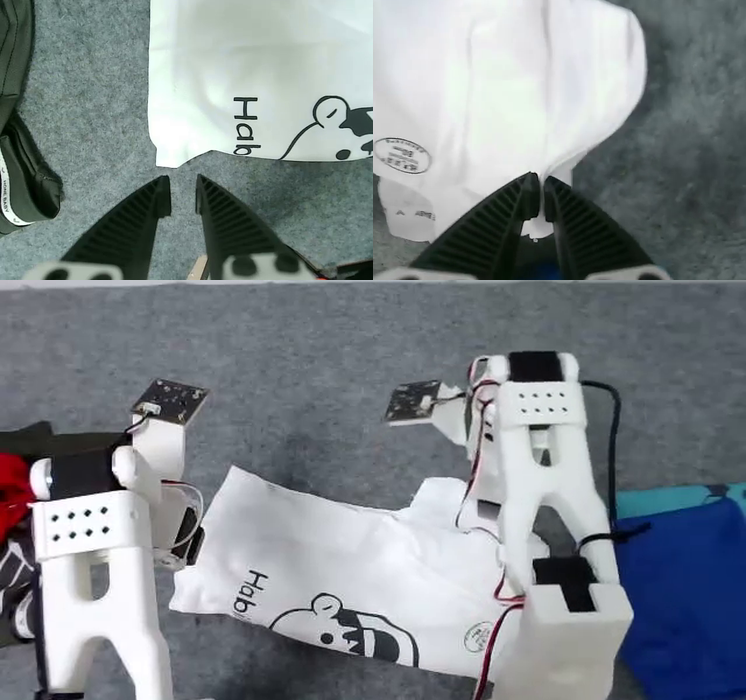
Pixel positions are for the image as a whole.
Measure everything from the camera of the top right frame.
Operator: Checking: how far is the spot at pixel column 702, row 137 from my camera right now? Use a full sentence.
Robot: From where the picture was taken, the spot at pixel column 702, row 137 is about 6.7 inches away.
Operator: The spot at pixel column 410, row 5 is it farther from camera than the spot at pixel column 635, row 254?
Robot: Yep
Operator: Would you say the white shirt at column 476, row 74 lies more than 3 inches from where the camera is?
Robot: Yep
Operator: Tell which is farther away: the spot at pixel column 417, row 96 or the spot at pixel column 735, row 218. Use a full sentence.
Robot: Of the spot at pixel column 417, row 96 and the spot at pixel column 735, row 218, the more remote from the camera is the spot at pixel column 735, row 218.
